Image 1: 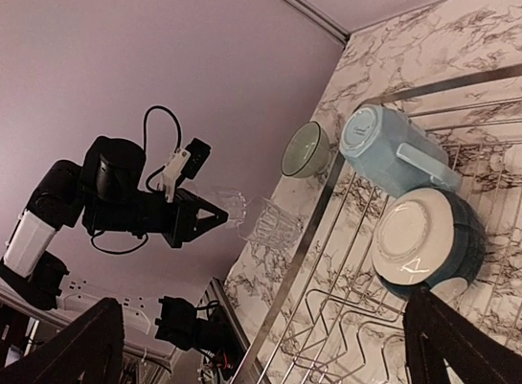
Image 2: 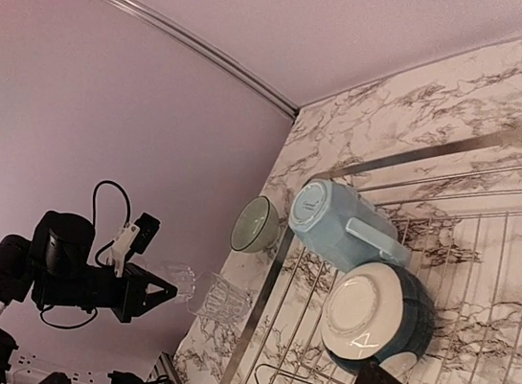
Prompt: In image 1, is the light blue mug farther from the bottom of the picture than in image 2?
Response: yes

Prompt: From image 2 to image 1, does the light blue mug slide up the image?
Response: yes

